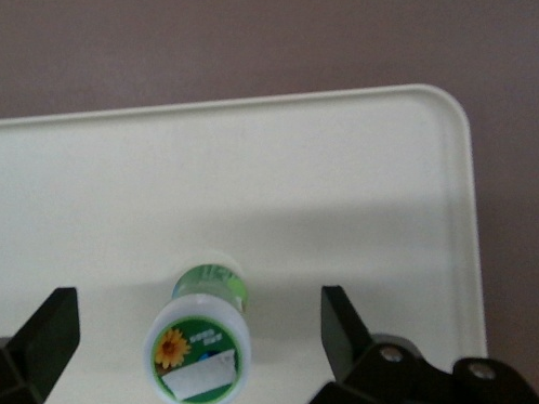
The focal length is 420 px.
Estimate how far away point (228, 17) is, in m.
0.296
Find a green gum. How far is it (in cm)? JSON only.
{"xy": [198, 351], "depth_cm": 20.5}
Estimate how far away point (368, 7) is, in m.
0.291
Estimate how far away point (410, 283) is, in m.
0.287
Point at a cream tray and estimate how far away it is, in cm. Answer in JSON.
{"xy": [202, 179], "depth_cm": 29.4}
